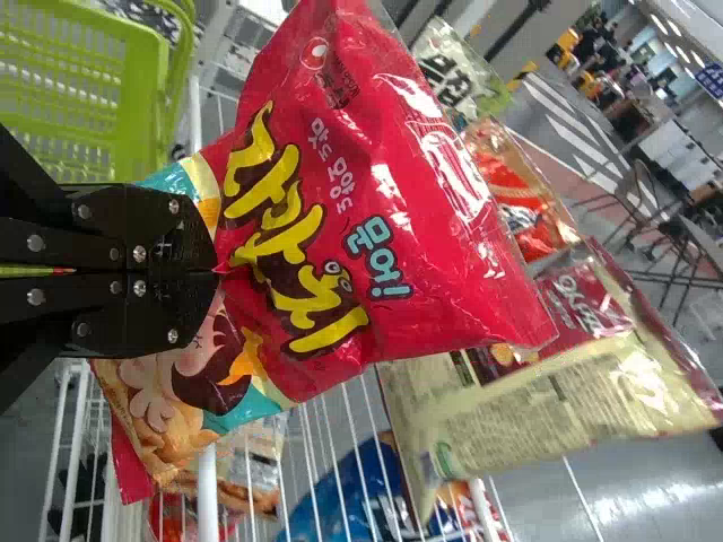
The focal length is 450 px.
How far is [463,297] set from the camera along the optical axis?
0.154m

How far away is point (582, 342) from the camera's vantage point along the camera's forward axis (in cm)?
32.1

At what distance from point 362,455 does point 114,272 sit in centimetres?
37.0

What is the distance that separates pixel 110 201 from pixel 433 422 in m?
0.300

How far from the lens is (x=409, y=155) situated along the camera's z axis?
16.1 centimetres

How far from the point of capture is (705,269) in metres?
4.173

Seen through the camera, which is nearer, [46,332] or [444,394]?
[46,332]

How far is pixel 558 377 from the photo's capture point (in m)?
0.317

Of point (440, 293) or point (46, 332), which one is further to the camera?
point (440, 293)

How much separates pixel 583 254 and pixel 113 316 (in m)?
0.345

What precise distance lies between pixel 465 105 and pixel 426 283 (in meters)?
0.398

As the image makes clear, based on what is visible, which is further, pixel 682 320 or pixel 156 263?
pixel 682 320

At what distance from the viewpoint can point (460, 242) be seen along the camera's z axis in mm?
161

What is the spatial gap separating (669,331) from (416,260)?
25.9cm

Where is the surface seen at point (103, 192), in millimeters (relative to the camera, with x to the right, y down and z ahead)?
(-69, -20, 115)

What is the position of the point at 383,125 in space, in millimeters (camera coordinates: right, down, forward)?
(6, -51, 159)

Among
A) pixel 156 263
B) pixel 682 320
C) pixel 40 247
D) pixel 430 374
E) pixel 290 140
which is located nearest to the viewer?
pixel 40 247

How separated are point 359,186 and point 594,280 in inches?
10.21

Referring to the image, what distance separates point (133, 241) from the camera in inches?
4.94

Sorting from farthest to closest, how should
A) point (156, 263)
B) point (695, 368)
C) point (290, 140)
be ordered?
point (695, 368) > point (290, 140) > point (156, 263)

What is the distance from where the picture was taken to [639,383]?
0.303 metres

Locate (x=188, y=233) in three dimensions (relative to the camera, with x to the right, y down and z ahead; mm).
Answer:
(-60, -12, 151)

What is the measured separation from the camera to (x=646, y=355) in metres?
0.309
